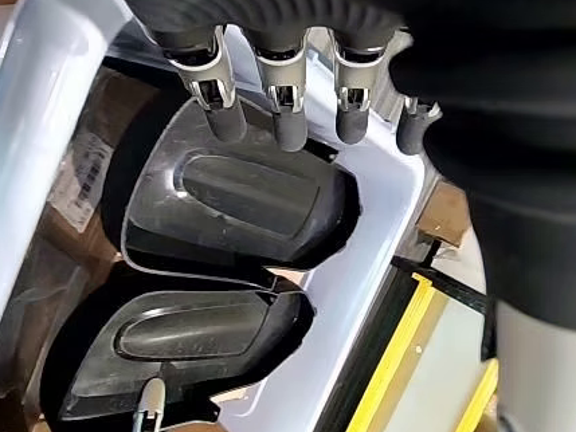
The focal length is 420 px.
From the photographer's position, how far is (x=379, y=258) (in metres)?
0.474

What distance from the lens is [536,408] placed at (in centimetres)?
6.4

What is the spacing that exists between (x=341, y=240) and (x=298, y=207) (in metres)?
0.080

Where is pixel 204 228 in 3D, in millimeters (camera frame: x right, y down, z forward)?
(-63, 10, 325)

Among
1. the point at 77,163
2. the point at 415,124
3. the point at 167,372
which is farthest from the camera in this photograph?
the point at 167,372

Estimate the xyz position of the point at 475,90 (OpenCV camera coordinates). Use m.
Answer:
(0.024, -0.016, 0.053)

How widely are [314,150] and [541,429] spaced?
1.052 ft

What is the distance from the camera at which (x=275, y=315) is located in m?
0.441

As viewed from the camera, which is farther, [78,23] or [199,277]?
[199,277]

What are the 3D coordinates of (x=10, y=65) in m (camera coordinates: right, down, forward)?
(-0.107, -0.058, 0.172)

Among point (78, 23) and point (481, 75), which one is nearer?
point (481, 75)

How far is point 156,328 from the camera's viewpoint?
33.6cm

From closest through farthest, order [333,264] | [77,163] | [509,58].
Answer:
[509,58] < [77,163] < [333,264]

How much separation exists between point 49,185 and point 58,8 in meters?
0.070

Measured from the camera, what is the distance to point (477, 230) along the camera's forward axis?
0.214 feet

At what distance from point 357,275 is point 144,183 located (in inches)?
11.05

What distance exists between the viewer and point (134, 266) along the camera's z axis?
26.5cm

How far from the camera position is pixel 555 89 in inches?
1.79

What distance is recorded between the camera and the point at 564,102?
0.045 meters

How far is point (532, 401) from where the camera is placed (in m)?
0.064

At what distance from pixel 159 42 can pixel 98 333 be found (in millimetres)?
243

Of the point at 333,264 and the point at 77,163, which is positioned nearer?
the point at 77,163

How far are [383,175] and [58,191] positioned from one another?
29.1 cm
